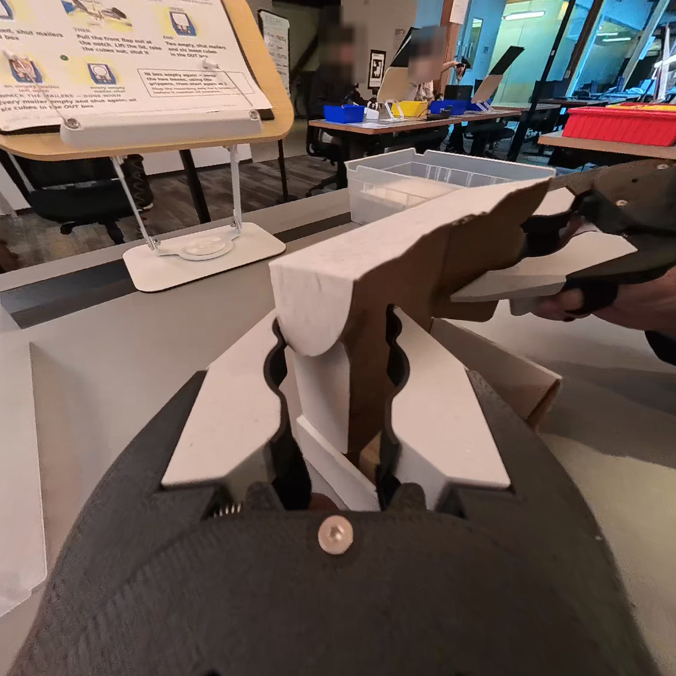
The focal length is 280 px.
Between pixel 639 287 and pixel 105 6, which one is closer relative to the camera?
pixel 639 287

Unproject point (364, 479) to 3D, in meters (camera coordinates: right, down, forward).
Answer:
(0.014, 0.075, 0.149)

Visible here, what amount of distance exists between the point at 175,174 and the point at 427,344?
502.5cm

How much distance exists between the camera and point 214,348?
11.80 inches

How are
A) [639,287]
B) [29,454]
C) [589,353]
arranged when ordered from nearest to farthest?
[639,287] → [29,454] → [589,353]

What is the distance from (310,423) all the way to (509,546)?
0.133m

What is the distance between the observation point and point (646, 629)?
145mm

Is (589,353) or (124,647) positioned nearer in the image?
(124,647)

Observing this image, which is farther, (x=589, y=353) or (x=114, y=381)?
(x=589, y=353)

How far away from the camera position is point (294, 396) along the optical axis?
0.833ft

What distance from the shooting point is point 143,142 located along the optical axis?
0.318 m

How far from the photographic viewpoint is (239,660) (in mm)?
37

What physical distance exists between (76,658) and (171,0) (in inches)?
23.00

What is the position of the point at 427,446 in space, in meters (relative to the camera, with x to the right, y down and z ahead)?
(0.022, 0.026, 0.068)

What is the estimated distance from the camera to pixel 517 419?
0.246ft

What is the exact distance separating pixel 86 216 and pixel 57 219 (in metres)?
0.112

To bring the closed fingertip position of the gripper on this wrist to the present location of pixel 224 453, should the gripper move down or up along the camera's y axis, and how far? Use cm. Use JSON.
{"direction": "down", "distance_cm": 4.3}

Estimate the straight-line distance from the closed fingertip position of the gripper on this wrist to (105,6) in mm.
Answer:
475

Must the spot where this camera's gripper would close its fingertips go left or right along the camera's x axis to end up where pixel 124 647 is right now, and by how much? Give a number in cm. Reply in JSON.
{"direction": "left", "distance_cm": 2.9}

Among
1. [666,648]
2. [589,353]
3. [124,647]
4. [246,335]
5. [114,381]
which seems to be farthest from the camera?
[589,353]

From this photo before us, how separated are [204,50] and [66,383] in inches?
16.98

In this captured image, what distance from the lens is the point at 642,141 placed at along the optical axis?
117.3 centimetres

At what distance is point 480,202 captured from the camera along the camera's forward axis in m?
0.143

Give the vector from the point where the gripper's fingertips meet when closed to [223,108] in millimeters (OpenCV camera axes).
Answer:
(-142, -269, 200)

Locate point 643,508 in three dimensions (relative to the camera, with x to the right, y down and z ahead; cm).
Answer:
(20.0, 11.2, 18.6)

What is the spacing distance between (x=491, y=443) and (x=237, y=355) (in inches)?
3.16

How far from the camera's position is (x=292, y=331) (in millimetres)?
115
